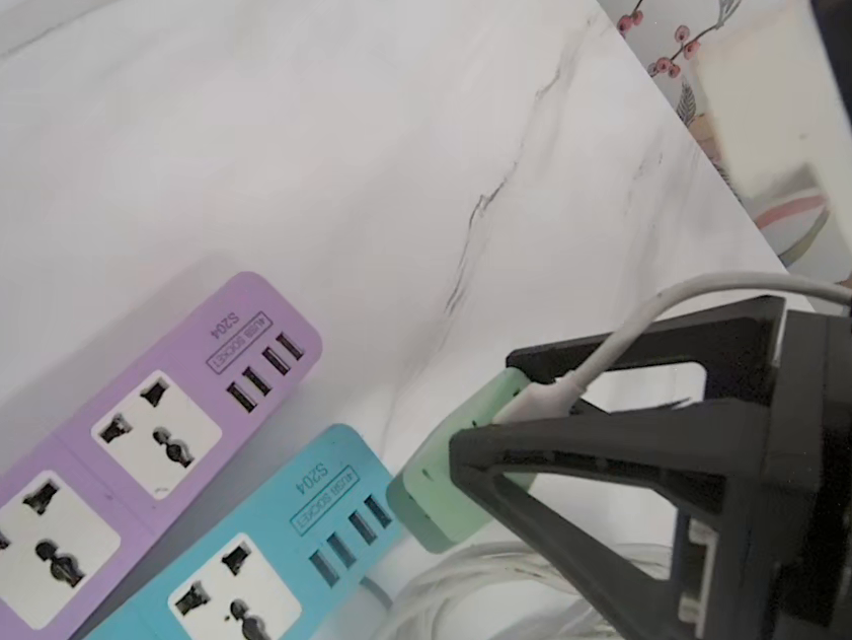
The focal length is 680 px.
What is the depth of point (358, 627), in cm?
27.4
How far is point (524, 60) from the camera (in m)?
0.53
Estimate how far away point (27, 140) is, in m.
0.30
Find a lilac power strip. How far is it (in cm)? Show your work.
Pixel: (8, 578)
Opposite edges: (66, 422), (172, 523)
Apparent span = √((172 − 66)² + (523 − 422)²) = 146 px
Actual span ≈ 4.7 cm
Distance = focal length × actual span / apparent span = 680 × 4.7 / 146 = 21.9 cm
